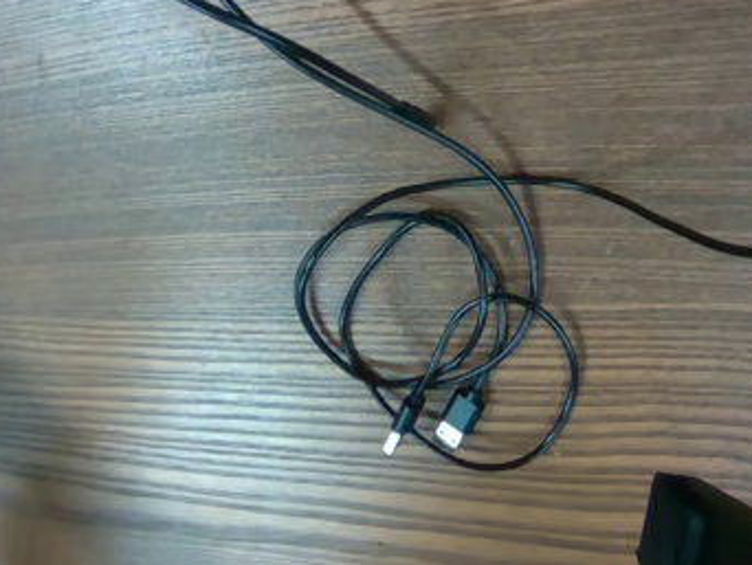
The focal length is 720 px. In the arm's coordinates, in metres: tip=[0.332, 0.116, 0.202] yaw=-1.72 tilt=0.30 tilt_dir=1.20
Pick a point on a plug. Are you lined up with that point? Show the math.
Plug: pixel (465, 407)
Spot straight below the gripper: (473, 164)
Offset right in the picture ≈ 0.004 m
Offset up in the picture ≈ -0.115 m
Picture right, in the arm's axes = (cos(yaw), sin(yaw)) = (cos(-1.72), sin(-1.72)) = (-0.149, -0.989)
Picture up, in the arm's axes = (-sin(yaw), cos(yaw)) = (0.989, -0.149)
Move = offset right · picture right + offset up · picture up = 0.004 · (-0.149, -0.989) + (-0.115) · (0.989, -0.149) = (-0.114, 0.013) m
Goal = tip + move = (0.332, 0.116) + (-0.114, 0.013) = (0.218, 0.129) m
Distance to move = √((-0.114)² + 0.013²) = 0.115 m
Lined up (within 0.02 m)? 0.115 ≥ 0.02, so no
